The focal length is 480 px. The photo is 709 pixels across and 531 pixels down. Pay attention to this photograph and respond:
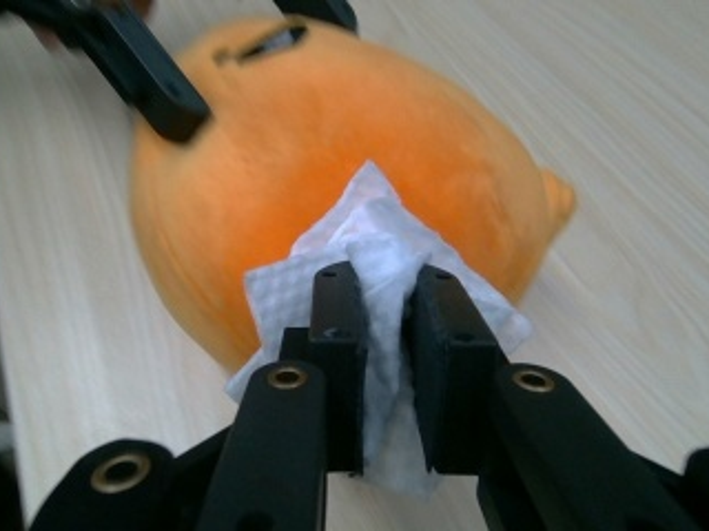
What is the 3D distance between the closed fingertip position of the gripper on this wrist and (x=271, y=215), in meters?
0.033

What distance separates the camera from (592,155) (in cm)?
25.9

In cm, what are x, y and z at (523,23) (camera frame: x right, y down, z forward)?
(11.3, -16.2, 32.5)

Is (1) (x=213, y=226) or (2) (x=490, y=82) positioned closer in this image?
(1) (x=213, y=226)

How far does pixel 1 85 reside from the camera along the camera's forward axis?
26.0 centimetres

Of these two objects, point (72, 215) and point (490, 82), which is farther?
point (490, 82)

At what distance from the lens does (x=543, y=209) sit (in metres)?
0.132

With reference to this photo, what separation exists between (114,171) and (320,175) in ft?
0.504

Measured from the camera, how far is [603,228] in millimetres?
232

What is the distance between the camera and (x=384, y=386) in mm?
87

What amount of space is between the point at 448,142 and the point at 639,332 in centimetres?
13.4

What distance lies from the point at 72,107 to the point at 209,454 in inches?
10.15

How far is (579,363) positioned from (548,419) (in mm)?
148

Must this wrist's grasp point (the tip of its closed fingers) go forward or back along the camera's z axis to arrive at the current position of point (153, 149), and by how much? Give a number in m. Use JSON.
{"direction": "forward", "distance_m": 0.030}

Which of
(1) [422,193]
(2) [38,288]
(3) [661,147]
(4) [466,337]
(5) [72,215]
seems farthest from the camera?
(3) [661,147]

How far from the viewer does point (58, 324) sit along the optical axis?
0.612 feet

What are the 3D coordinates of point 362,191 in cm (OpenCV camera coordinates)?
(0.1, -1.5, 10.0)

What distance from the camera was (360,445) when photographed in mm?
74

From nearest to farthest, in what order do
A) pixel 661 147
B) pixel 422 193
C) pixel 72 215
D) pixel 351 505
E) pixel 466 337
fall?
1. pixel 466 337
2. pixel 422 193
3. pixel 351 505
4. pixel 72 215
5. pixel 661 147

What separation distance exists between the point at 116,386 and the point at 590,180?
0.780 feet

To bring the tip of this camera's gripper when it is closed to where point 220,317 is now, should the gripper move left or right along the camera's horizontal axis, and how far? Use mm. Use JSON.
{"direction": "left", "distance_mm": 33}

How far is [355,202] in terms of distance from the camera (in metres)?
0.100

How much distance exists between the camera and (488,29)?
318mm

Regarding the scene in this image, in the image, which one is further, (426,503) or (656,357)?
(656,357)

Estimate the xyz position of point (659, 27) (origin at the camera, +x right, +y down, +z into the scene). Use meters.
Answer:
(0.205, -0.161, 0.332)

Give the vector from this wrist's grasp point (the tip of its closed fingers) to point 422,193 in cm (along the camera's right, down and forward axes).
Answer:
(1.2, -2.4, 0.4)

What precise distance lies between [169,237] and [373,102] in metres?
0.067
